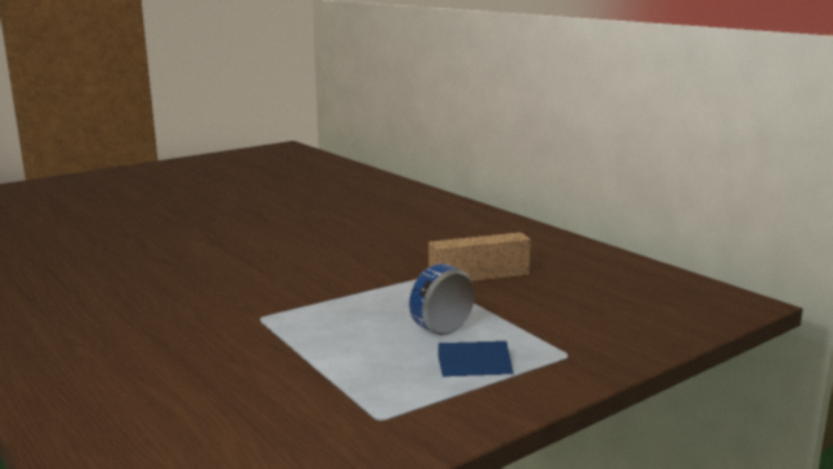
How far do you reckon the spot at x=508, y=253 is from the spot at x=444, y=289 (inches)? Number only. 9.0
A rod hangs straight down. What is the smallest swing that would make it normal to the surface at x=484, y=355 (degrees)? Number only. 19
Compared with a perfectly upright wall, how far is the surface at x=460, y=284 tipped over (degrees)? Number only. 0
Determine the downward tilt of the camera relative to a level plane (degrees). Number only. 18
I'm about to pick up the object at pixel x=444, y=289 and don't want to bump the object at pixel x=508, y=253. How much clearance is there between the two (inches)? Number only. 4.6
